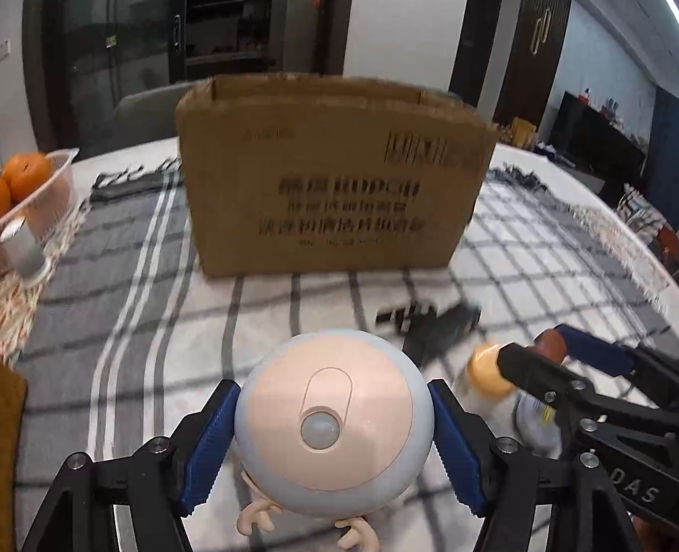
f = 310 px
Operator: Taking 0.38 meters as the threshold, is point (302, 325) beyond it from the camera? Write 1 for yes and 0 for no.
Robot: 0
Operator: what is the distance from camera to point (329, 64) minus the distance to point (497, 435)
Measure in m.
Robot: 1.002 meters
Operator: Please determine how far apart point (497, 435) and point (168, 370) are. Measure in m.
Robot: 0.239 meters
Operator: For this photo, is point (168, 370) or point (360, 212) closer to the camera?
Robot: Point (168, 370)
